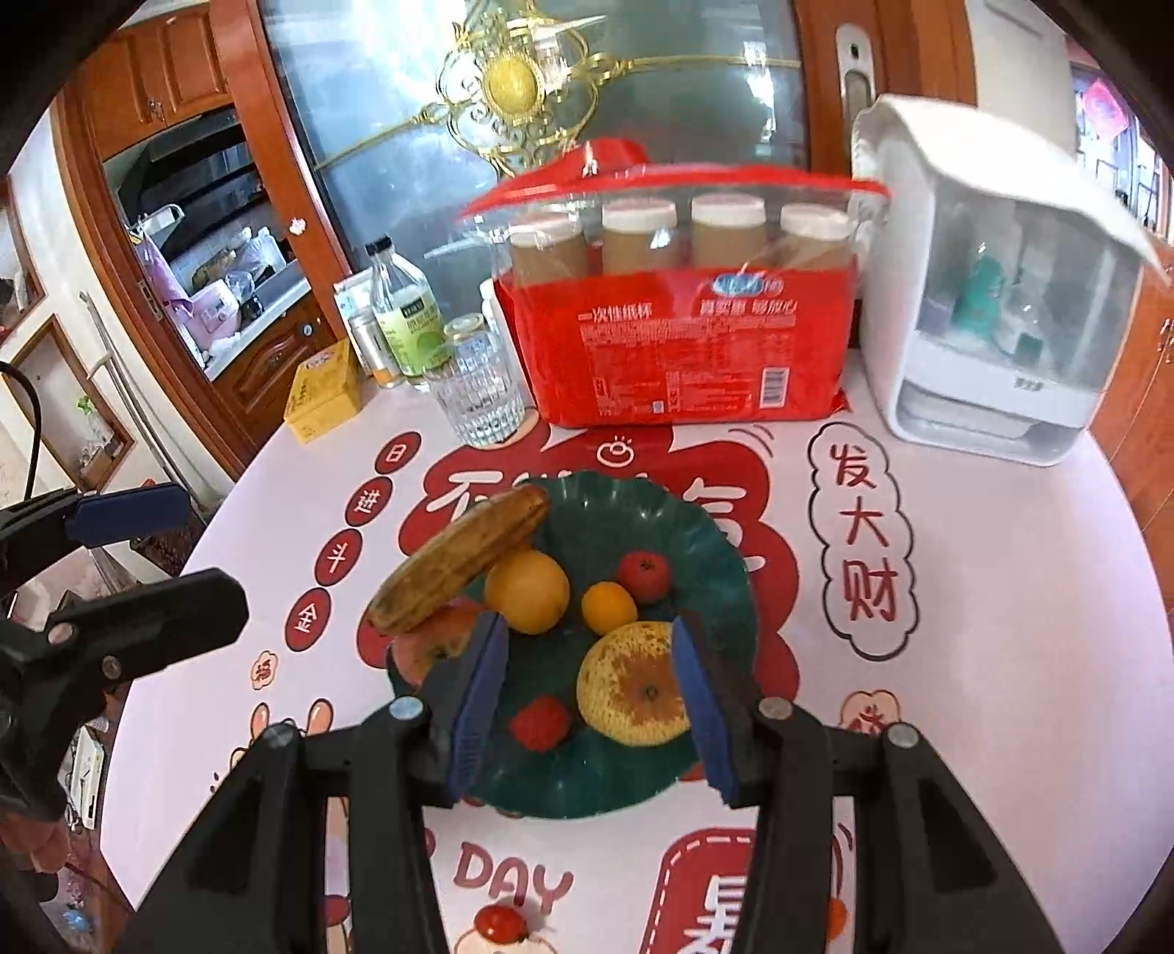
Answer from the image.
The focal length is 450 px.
> The small red fruit at (646,574): how wide? I need it in centimeters.
3.4 cm.
> From where the camera stands, is the larger yellow-orange fruit at (527,588) or the yellow box closer?
The larger yellow-orange fruit.
